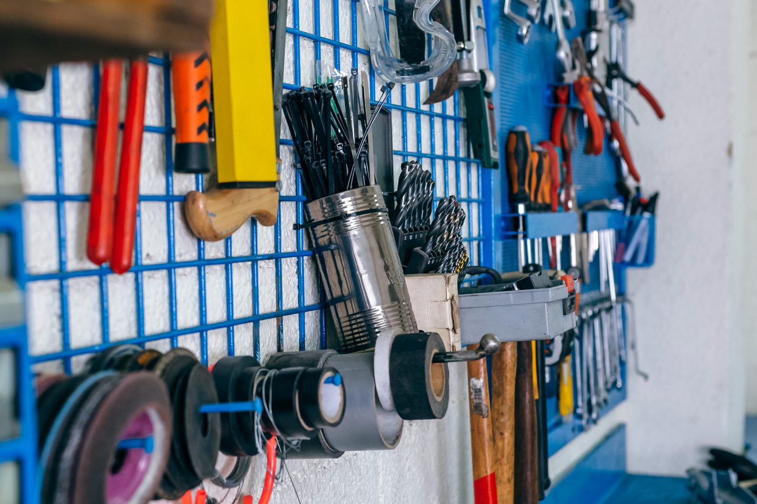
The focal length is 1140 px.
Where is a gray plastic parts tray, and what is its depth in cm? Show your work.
Location: (515, 314)
Opposite edges: (461, 318), (573, 310)
Apparent span = √((573 − 461)² + (318 − 310)²) = 112 px
Actual span ≈ 13.4 cm
Depth = focal length × actual span ÷ apparent span = 1140 × 13.4 ÷ 112 = 136.4 cm
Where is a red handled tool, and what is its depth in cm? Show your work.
Location: (130, 170)
Opposite edges: (119, 273), (138, 59)
Apparent span = √((138 − 119)² + (273 − 59)²) = 215 px
Actual span ≈ 16.4 cm
Depth = focal length × actual span ÷ apparent span = 1140 × 16.4 ÷ 215 = 87.0 cm
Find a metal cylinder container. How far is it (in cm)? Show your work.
Location: (359, 267)
Opposite edges: (342, 192), (374, 345)
Apparent span = √((374 − 342)² + (345 − 192)²) = 156 px
Actual span ≈ 16.0 cm
Depth = focal length × actual span ÷ apparent span = 1140 × 16.0 ÷ 156 = 116.9 cm
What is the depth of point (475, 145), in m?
1.59
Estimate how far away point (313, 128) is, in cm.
115.8
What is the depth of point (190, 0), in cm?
55.6
